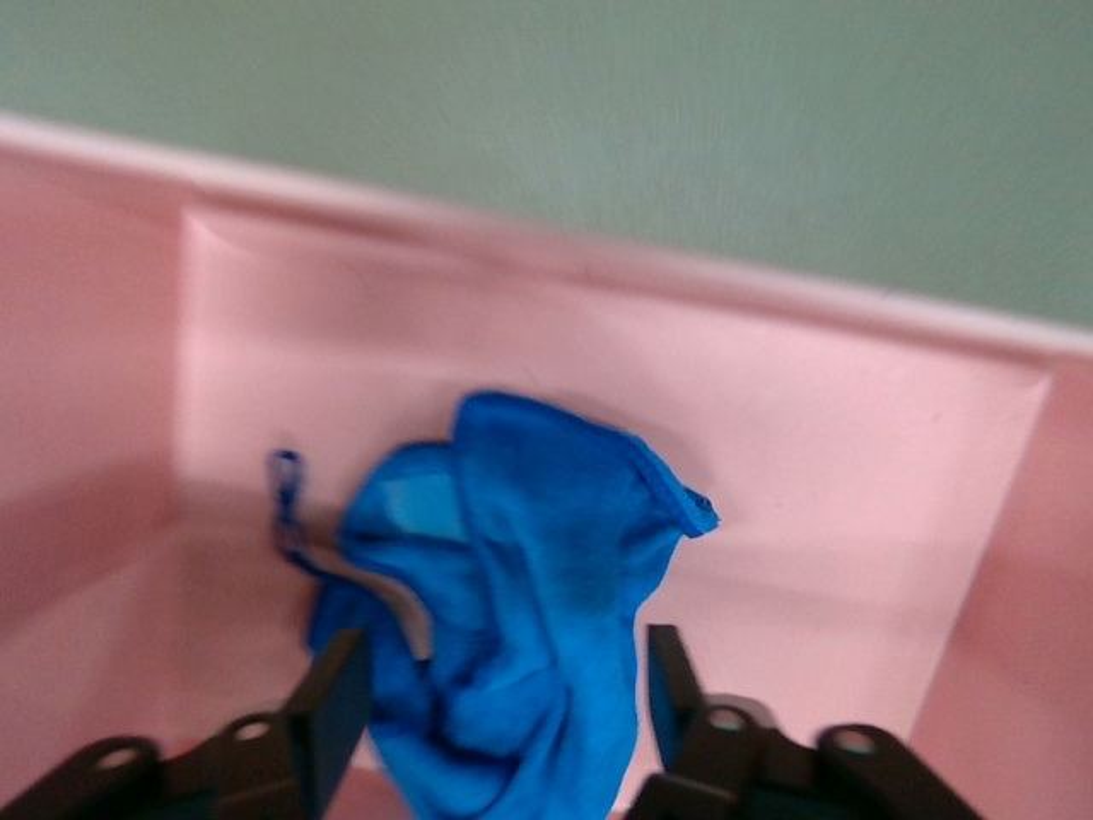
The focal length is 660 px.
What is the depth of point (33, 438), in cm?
17.6
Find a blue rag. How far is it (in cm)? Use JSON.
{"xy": [533, 530], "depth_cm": 20.6}
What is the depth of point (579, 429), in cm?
21.6
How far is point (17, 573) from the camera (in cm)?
18.0
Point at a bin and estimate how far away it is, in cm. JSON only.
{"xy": [210, 311], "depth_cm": 22.6}
